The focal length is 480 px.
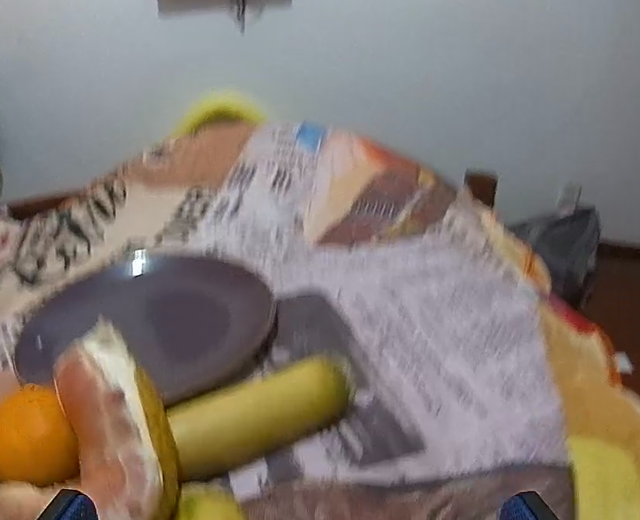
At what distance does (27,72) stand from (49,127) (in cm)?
23.1

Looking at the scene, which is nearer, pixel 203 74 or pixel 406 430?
pixel 406 430

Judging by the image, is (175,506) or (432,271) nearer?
(175,506)

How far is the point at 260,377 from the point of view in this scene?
0.944ft

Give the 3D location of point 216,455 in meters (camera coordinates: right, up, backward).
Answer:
(-0.051, -0.094, -0.216)

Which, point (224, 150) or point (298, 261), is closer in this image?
point (298, 261)

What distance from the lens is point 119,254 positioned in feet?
1.64

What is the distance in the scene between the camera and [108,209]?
580 mm

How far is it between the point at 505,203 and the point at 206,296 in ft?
5.09

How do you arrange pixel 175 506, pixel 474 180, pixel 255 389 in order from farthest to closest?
pixel 474 180
pixel 255 389
pixel 175 506

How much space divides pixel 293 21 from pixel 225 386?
1381 mm

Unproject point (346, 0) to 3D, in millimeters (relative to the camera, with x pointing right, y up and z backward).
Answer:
(88, 823, -1348)

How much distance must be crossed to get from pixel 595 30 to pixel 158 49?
145.4 cm

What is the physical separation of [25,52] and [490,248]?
1627mm

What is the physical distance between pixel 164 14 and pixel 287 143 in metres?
0.98

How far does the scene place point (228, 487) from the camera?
0.698ft

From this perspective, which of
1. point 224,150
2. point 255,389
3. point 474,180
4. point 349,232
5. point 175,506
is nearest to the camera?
point 175,506

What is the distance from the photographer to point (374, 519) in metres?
0.20

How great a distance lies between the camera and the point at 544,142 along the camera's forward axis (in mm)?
1566

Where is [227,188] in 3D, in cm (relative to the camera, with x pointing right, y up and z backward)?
(-11.8, 9.6, -62.1)

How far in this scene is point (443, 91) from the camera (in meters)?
1.49

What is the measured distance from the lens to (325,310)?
13.78 inches

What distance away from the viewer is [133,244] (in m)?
0.52
